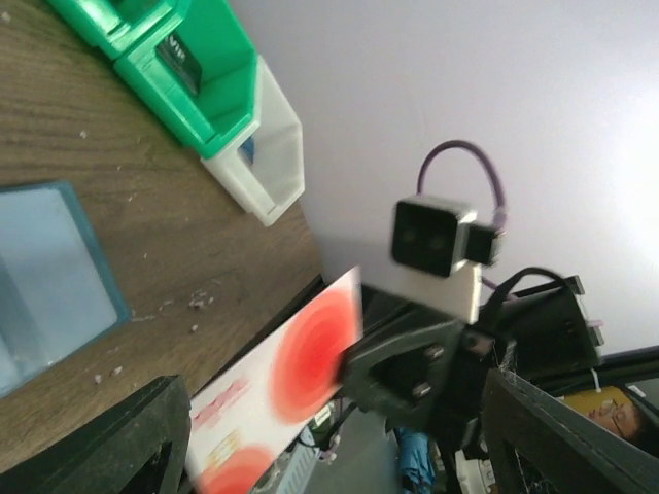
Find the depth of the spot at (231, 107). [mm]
443mm
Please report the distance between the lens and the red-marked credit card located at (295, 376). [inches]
5.7in
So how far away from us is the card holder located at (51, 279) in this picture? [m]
0.235m
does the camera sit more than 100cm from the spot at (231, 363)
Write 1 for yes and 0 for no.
0
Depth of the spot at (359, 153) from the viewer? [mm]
748mm
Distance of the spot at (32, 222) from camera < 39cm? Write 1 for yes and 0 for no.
1
